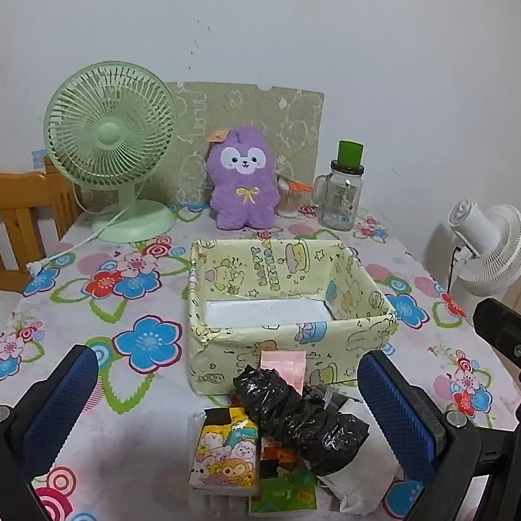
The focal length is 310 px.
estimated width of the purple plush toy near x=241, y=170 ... 13 centimetres
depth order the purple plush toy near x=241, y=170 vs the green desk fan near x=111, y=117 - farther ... the purple plush toy
